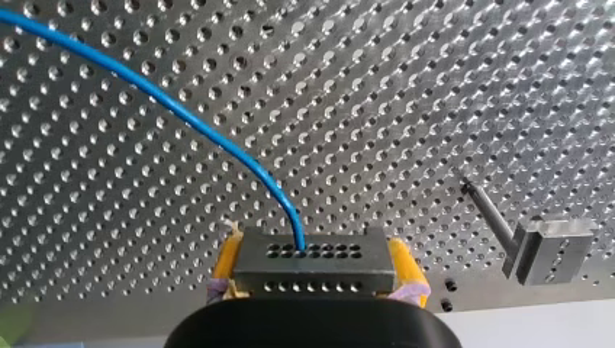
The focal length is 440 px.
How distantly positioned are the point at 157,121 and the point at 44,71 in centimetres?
7.4

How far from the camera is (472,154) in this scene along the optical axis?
13.52 inches

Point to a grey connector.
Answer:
[312,253]

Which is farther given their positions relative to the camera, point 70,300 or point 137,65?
point 70,300

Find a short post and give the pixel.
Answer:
[546,251]

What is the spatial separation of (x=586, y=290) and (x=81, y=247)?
48.7 cm

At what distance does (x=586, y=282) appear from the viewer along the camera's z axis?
44.3cm

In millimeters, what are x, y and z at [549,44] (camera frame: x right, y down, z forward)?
(164, -97, 301)

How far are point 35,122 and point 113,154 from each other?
0.174 ft

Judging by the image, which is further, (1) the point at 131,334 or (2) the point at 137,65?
(1) the point at 131,334

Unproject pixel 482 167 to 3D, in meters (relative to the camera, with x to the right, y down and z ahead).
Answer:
(0.140, -0.015, 0.354)

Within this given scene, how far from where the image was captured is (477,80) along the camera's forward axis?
0.310 metres

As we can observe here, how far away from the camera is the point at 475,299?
437 mm

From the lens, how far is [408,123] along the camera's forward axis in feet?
1.051

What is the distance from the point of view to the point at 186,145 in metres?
0.318

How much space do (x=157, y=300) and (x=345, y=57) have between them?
0.931 feet

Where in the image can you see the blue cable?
(182,109)

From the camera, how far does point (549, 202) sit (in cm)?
38.3

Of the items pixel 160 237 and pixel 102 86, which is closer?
pixel 102 86

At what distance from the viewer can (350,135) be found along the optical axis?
323 millimetres
